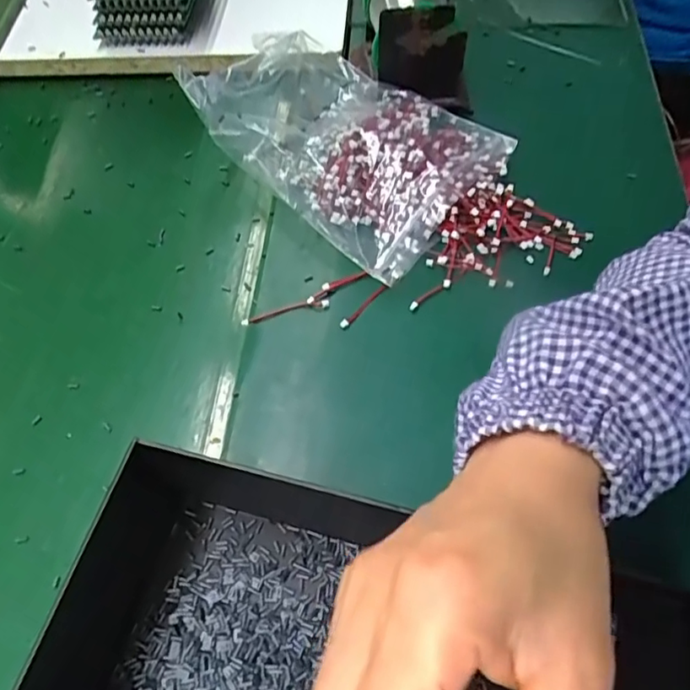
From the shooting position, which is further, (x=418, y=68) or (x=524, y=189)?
(x=524, y=189)

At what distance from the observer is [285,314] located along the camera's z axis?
0.372 meters

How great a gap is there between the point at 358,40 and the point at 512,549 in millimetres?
483

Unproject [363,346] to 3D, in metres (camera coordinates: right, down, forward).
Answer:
(0.012, 0.001, 0.367)

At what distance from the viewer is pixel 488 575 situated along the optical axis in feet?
0.460

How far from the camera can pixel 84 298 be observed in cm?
39.6

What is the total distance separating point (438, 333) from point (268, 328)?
0.355ft

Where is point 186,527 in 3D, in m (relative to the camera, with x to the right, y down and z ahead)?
(-0.082, 0.095, 0.303)

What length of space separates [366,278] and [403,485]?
133 mm

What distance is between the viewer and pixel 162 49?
0.502 m

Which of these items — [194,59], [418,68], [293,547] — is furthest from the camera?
[194,59]

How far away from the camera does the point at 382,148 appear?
0.394 metres

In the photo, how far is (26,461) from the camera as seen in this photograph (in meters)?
0.343

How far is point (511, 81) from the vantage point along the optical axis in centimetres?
50.9

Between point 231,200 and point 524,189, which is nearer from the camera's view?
point 231,200

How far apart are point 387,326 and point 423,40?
21.5cm

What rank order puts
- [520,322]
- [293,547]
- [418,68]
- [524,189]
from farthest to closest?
[524,189] > [418,68] > [293,547] > [520,322]

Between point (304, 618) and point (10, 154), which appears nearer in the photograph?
point (304, 618)

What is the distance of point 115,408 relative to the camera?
14.00 inches

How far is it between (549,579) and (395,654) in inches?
1.77

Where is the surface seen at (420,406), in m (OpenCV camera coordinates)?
(0.046, 0.038, 0.357)

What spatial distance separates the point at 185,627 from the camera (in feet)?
0.915

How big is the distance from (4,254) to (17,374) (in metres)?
0.110
